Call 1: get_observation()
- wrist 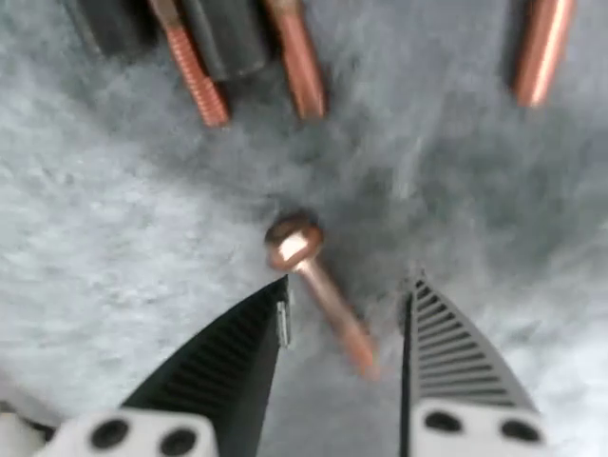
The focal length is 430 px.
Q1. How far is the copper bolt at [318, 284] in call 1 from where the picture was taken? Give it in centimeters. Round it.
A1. 14 centimetres

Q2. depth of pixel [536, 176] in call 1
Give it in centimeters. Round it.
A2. 12 centimetres

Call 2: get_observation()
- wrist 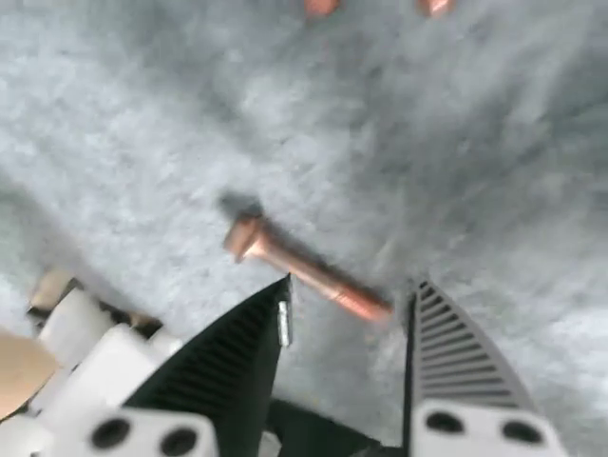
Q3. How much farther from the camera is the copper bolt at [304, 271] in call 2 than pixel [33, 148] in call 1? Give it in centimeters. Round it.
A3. 3 centimetres

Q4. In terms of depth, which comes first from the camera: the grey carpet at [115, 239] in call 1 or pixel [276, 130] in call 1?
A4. Pixel [276, 130] in call 1

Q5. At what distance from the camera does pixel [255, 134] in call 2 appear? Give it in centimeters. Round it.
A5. 14 centimetres

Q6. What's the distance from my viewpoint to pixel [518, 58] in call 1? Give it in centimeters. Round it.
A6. 11 centimetres

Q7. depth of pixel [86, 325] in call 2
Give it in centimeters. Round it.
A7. 21 centimetres

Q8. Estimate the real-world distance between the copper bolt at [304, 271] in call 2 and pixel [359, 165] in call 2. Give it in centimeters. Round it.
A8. 5 centimetres

